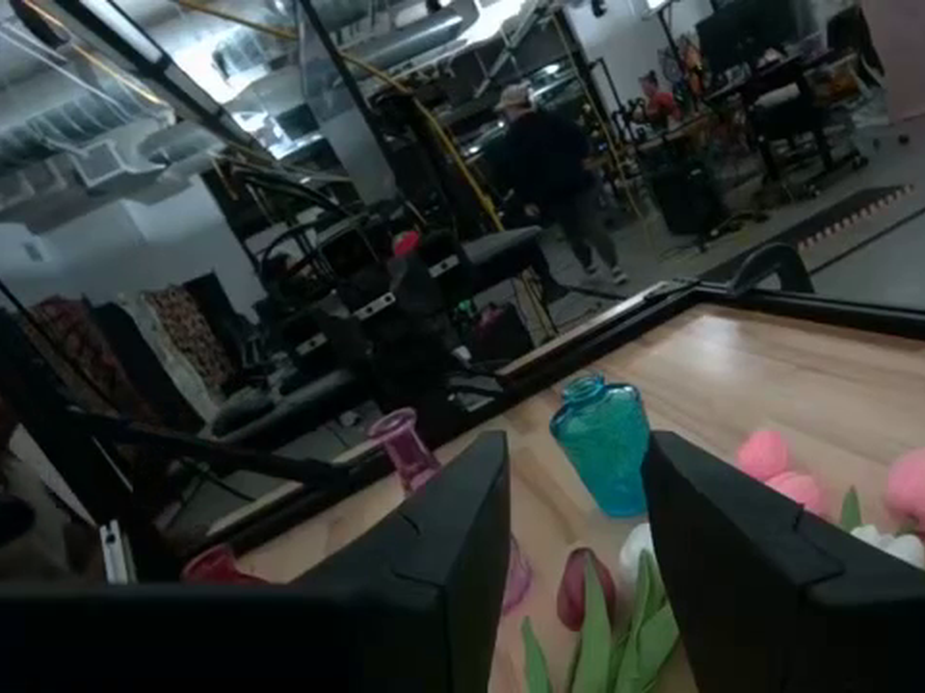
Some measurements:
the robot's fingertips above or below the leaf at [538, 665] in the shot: Above
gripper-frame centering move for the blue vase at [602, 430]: Right: 4.1 cm, then down: 14.3 cm
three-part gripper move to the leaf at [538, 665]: Left: 0.3 cm, then down: 22.7 cm, then forward: 16.3 cm
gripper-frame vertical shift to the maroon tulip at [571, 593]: Down: 20.0 cm
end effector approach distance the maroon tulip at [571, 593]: 18.8 cm
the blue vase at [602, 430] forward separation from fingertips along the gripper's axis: 27.9 cm
